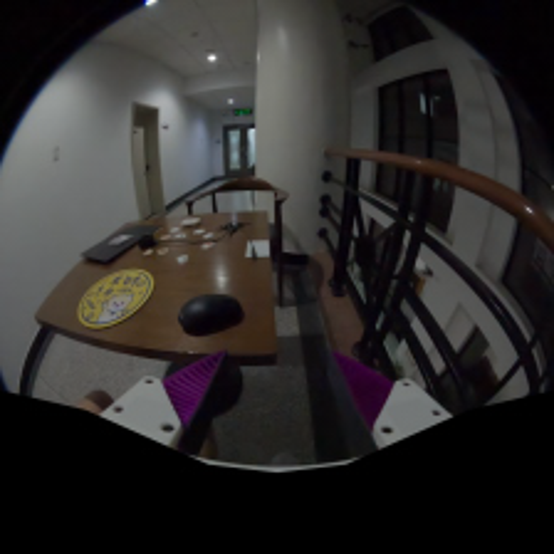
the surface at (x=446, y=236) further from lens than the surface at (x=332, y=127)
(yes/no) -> Yes.
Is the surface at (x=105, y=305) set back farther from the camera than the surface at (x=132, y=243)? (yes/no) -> No.
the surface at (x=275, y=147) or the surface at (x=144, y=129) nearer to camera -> The surface at (x=275, y=147).
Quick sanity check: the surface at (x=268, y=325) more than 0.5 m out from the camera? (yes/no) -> No.
